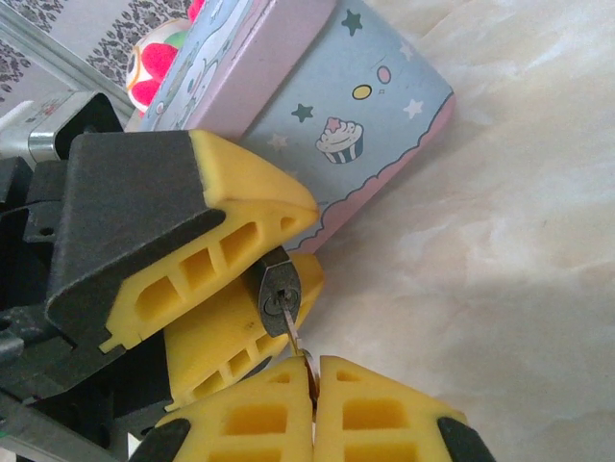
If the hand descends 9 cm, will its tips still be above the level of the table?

No.

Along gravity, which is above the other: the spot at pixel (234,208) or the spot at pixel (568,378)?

It's the spot at pixel (234,208).

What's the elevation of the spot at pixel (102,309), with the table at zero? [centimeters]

It's 10.0 cm up.

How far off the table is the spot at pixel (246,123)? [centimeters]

Its height is 8.0 cm.

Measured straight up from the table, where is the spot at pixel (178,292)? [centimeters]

Its height is 8.7 cm.

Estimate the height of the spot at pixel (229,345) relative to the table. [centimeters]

Its height is 5.8 cm.

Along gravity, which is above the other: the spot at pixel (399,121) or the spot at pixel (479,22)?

The spot at pixel (399,121) is higher.

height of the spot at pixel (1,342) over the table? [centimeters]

It's 11.2 cm up.

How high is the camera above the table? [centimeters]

The camera is at 12.9 cm.

